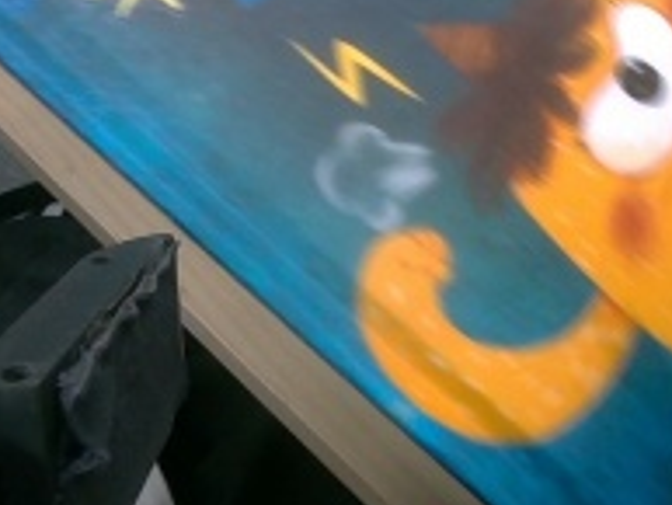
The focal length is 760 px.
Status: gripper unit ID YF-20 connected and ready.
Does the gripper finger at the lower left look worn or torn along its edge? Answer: Yes, its edge looks ragged and torn.
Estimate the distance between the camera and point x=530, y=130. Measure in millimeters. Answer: Approx. 165 mm.
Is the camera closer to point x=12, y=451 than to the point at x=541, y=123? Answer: Yes.
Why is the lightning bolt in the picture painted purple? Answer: The lightning bolt is actually yellow, not purple.
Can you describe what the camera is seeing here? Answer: A colourful cartoon picture fills most of the view, with an orange character that has a big white eye and dark brown hair against a blue-green background. A pale wooden-looking edge runs diagonally along the picture, and a worn dark grey gripper finger sticks in at the lower left. The area beyond the edge is mostly dark.
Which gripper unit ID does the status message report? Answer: The status message reports gripper unit ID YF-20.
